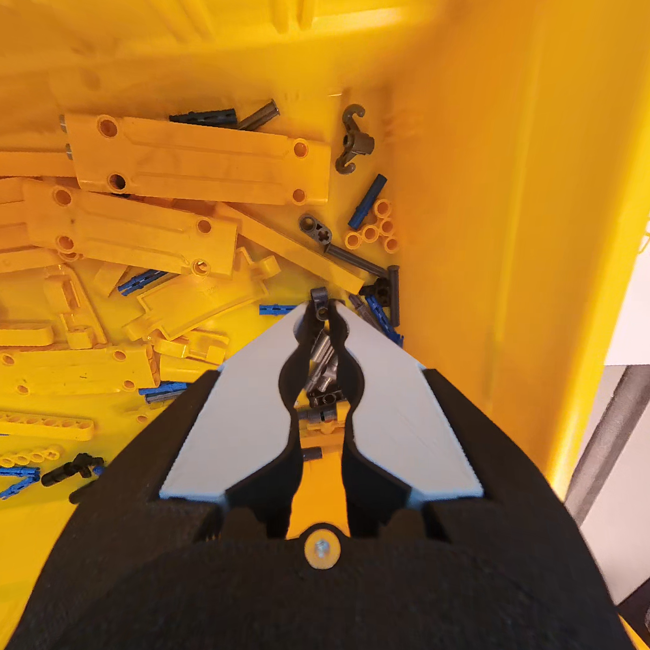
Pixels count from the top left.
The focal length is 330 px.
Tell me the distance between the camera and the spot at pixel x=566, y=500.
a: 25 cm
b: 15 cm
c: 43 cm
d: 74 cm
a

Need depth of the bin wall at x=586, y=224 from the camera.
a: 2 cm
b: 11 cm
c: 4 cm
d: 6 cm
d

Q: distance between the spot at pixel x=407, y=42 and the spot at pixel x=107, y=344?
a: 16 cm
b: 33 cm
a

